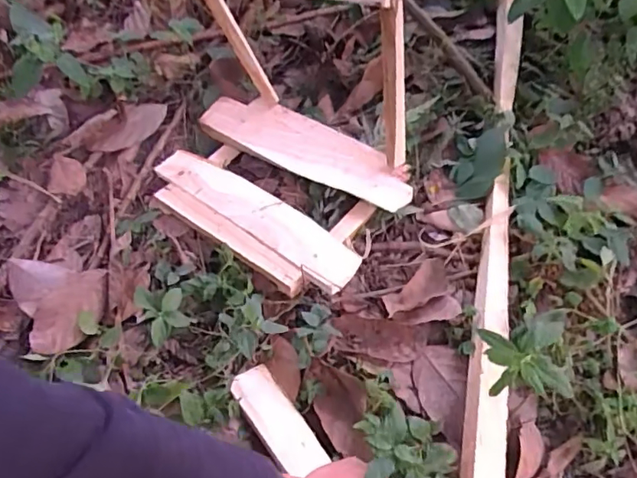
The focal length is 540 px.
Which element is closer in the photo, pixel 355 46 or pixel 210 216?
pixel 210 216

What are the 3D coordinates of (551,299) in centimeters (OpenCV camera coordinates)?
(27.3, 7.1, 64.4)

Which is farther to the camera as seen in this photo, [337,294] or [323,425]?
[337,294]

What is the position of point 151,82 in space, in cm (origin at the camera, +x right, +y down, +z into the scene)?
(-28.2, -26.4, 90.4)

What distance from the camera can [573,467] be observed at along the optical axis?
0.599 m

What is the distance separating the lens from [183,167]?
0.811 metres

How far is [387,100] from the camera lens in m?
0.714

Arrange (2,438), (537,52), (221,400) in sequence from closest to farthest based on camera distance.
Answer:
(2,438), (221,400), (537,52)

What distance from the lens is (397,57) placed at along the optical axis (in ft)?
2.114

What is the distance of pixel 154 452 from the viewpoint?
33.6 centimetres

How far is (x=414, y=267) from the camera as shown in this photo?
70.9cm

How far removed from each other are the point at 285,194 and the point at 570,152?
15.84 inches

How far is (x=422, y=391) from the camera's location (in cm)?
63.9

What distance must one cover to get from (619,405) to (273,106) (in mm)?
620

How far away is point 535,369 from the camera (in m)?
0.528

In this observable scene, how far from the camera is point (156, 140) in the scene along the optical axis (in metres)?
0.864

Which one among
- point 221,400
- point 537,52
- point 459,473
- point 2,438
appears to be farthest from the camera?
point 537,52

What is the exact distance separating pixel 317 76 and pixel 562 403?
626mm

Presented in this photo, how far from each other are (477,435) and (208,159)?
537 millimetres

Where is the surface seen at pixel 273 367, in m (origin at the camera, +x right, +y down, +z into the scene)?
(-0.057, 0.162, 0.666)

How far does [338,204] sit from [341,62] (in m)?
0.276

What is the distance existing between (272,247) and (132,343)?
0.219 metres

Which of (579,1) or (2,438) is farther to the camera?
(579,1)
